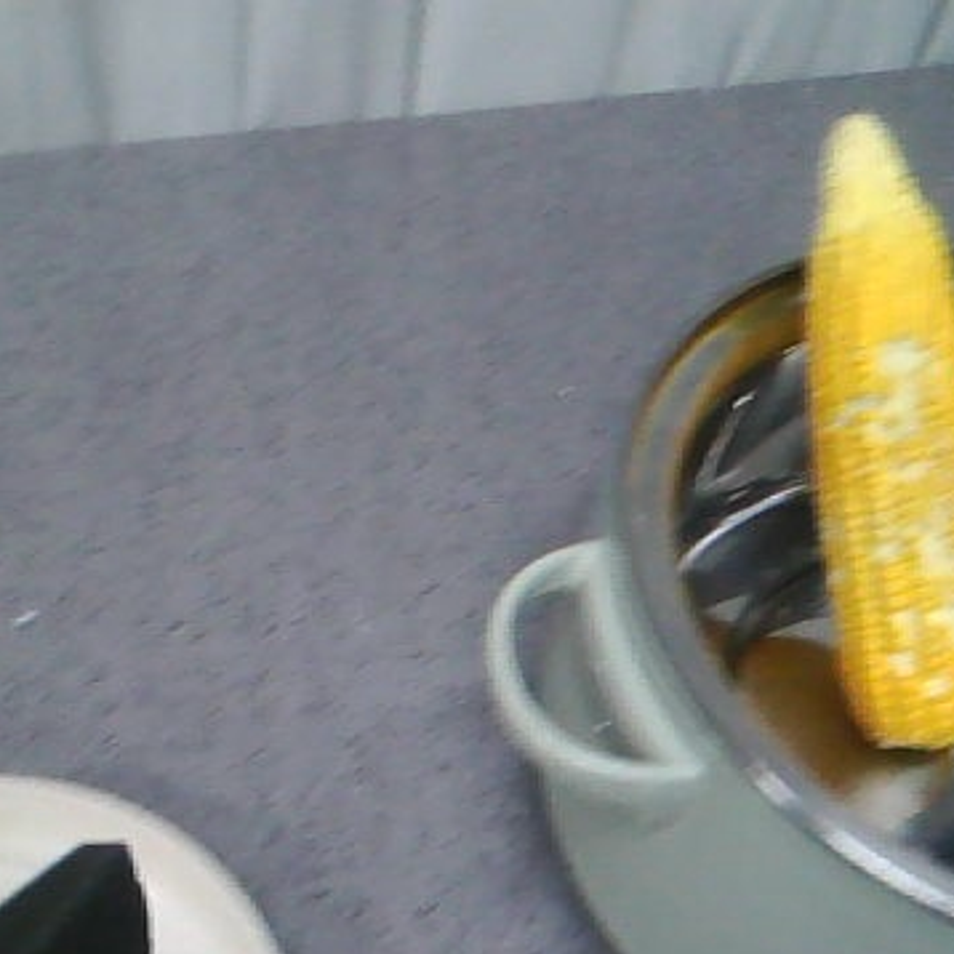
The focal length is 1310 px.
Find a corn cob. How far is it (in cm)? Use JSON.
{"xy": [904, 478], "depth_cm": 37.3}
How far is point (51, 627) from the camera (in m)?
0.443
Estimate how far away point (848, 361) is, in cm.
37.8
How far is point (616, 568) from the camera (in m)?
0.331
